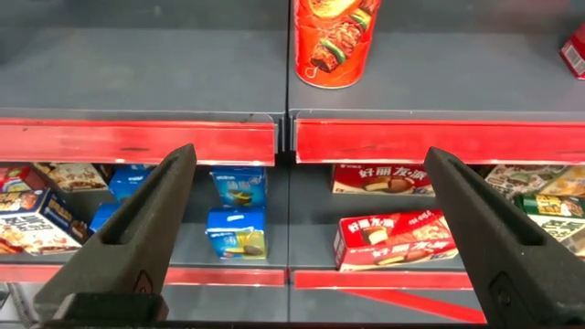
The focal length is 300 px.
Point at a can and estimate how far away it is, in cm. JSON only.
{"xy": [334, 22], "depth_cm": 22.9}
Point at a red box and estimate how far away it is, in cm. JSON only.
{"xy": [400, 238], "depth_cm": 50.3}
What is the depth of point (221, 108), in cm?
26.6
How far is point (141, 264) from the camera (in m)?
0.077
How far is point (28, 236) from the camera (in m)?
0.536
